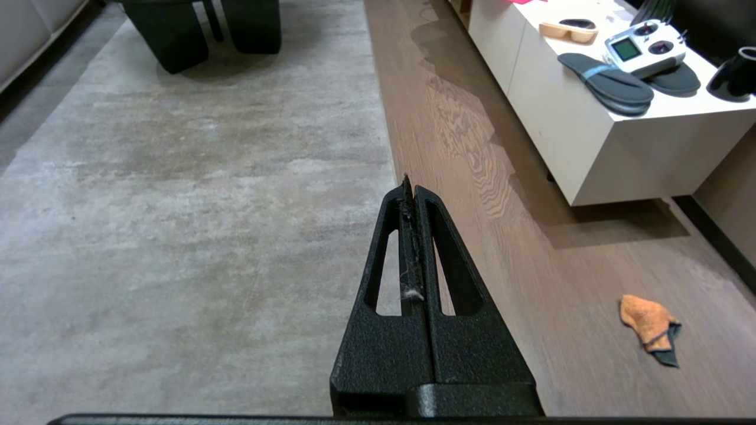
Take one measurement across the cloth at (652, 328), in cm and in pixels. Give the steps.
Physical span ≈ 9.8 cm
Opposite edges: (640, 340), (669, 313)
Apparent span = √((669 - 640)² + (340 - 313)²) = 40 px
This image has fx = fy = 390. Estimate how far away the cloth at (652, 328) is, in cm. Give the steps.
Depth = focal length × physical span / apparent span = 390 × 9.8 / 40 = 95.6 cm
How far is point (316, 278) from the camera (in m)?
1.091
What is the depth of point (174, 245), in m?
1.173
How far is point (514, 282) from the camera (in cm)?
106.8
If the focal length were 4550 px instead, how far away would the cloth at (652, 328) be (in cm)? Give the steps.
Depth = focal length × physical span / apparent span = 4550 × 9.8 / 40 = 1114.8 cm
